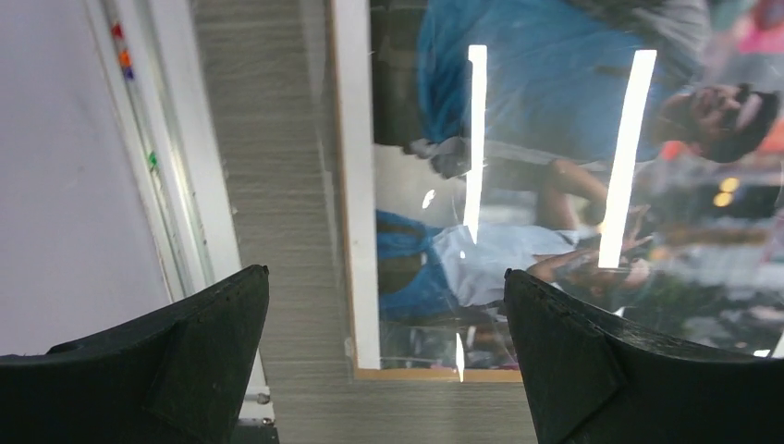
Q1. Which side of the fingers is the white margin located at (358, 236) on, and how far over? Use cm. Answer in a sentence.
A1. The arm's lateral step to align the jaws with the white margin located at (358, 236) is 1.8 centimetres left.

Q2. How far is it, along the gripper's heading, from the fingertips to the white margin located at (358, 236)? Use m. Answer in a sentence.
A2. The remaining forward travel before the fingers are even with the white margin located at (358, 236) is 0.071 metres.

